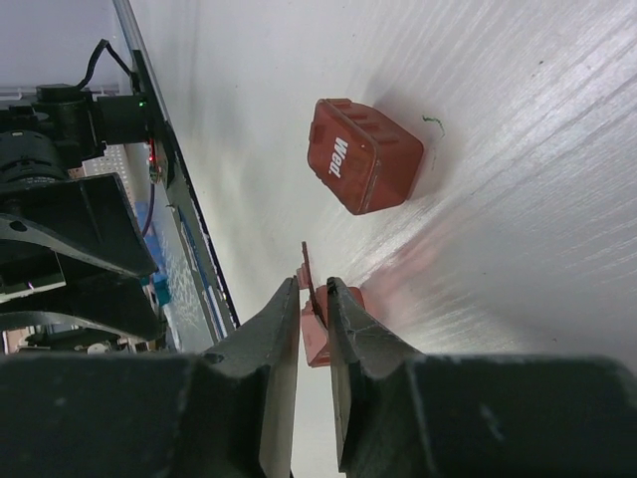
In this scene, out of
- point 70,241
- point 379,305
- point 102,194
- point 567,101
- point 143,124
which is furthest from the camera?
point 143,124

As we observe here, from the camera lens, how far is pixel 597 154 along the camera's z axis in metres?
0.086

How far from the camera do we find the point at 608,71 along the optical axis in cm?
8.1

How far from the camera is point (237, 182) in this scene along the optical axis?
30.0cm

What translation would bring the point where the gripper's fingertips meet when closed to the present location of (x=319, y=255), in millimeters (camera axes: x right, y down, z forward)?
(3, -9, 59)

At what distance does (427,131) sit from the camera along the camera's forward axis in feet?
0.416

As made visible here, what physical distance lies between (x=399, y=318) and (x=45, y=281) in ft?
0.884

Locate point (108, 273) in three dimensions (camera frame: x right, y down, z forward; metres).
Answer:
(-0.169, 0.027, 0.311)

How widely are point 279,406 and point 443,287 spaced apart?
8.4 cm

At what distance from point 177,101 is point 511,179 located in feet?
1.296

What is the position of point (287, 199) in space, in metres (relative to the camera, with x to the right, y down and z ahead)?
(-0.018, -0.024, 0.230)

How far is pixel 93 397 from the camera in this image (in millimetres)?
32

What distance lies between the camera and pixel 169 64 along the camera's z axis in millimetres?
411

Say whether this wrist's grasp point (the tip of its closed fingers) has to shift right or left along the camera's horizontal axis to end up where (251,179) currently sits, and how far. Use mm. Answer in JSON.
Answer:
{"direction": "left", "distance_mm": 45}

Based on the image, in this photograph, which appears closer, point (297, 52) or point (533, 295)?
point (533, 295)

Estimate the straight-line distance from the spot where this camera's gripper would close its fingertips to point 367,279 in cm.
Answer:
3.5

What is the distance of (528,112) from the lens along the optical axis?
0.097m

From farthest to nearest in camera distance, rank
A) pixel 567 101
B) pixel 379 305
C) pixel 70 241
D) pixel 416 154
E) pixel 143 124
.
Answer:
1. pixel 143 124
2. pixel 70 241
3. pixel 379 305
4. pixel 416 154
5. pixel 567 101

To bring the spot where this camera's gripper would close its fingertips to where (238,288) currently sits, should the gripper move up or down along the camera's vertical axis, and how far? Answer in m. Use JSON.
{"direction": "down", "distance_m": 0.028}

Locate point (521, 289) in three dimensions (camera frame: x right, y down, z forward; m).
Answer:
(0.057, 0.014, 0.109)

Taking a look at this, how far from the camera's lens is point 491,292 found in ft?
0.387

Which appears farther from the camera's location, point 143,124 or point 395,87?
point 143,124

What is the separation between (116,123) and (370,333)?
507 mm

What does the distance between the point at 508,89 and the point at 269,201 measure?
0.174 meters

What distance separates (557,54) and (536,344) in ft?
0.246

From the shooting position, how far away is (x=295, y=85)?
194mm
